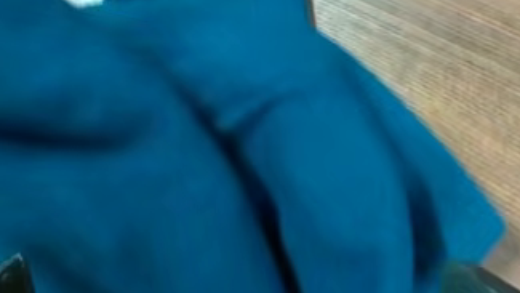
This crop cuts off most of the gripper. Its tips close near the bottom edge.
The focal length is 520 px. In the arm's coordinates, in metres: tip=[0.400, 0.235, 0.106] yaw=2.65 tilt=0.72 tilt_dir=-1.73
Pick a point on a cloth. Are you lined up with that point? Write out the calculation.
Cloth: pixel (151, 140)
Where the gripper would land if lowered vertically: (329, 251)
Error right in the image ≈ -0.076 m
Error up in the image ≈ 0.046 m
Image right, in the arm's axes = (cos(yaw), sin(yaw)) = (cos(2.65), sin(2.65)) = (-0.882, 0.472)
Image up, in the arm's axes = (-sin(yaw), cos(yaw)) = (-0.472, -0.882)
Move = error right * image right + error up * image up = -0.076 * (-0.882, 0.472) + 0.046 * (-0.472, -0.882) = (0.045, -0.076) m
New position = tip + move = (0.400, 0.235) + (0.045, -0.076) = (0.445, 0.159) m
Distance to move = sqrt(0.045^2 + (-0.076)^2) = 0.088 m
Lined up (within 0.02 m)? 0.088 >= 0.02, so no
